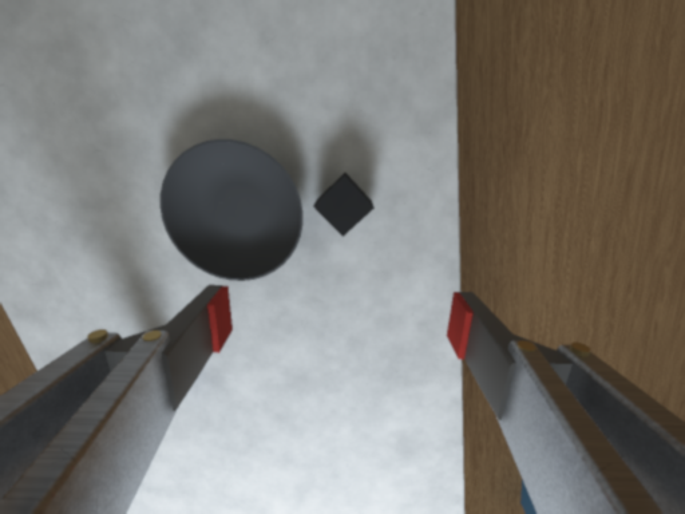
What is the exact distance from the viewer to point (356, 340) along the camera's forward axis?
1.620 ft

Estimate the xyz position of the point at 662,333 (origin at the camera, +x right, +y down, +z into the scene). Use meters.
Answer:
(1.481, 0.356, 1.506)

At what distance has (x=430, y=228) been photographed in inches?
17.04

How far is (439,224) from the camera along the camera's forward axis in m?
0.431

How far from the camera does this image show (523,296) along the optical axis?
1.460 metres

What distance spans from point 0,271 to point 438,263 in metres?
0.625

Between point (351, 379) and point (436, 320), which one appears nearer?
point (436, 320)

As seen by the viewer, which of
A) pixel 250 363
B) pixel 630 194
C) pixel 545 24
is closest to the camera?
pixel 250 363

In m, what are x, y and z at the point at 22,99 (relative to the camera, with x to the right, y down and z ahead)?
(-0.386, -0.189, 0.393)

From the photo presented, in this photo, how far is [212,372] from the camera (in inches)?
20.50

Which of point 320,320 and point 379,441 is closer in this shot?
point 320,320

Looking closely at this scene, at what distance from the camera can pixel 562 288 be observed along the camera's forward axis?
1.442 m

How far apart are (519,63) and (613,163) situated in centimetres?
54.3

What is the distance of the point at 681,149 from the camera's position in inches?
48.78

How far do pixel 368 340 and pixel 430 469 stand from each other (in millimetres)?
289

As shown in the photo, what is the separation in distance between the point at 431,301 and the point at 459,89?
3.392 ft

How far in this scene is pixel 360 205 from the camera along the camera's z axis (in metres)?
0.374
